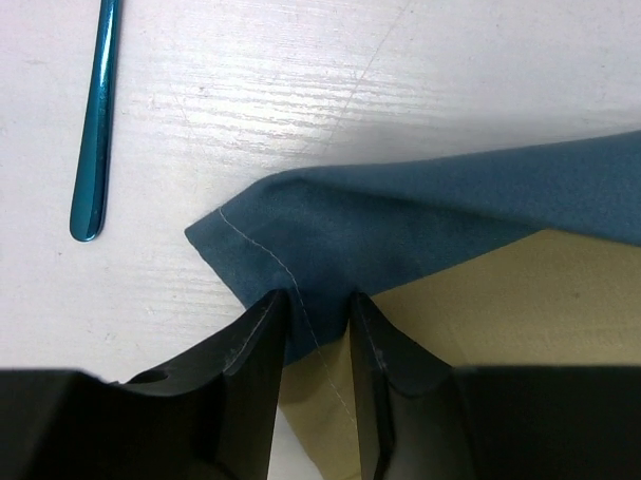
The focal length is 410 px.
Operator: Is the blue spoon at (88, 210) on the left or right of the gripper as seen in the photo?
Robot: left
Operator: How much does the wrist need to advance for the fingertips to be even with the blue spoon, in mm?
Robot: 22 millimetres
